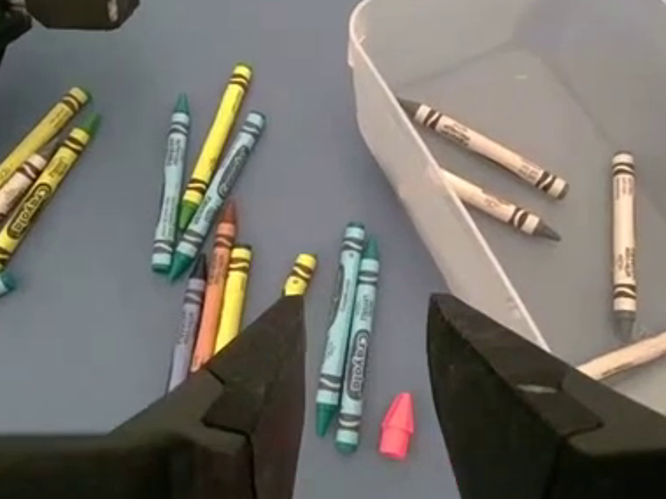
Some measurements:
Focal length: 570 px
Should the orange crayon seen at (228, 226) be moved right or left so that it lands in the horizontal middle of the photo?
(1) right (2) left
1
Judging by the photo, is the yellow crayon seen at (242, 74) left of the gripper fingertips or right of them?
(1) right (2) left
2
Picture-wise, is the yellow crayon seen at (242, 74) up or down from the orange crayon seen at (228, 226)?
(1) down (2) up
2
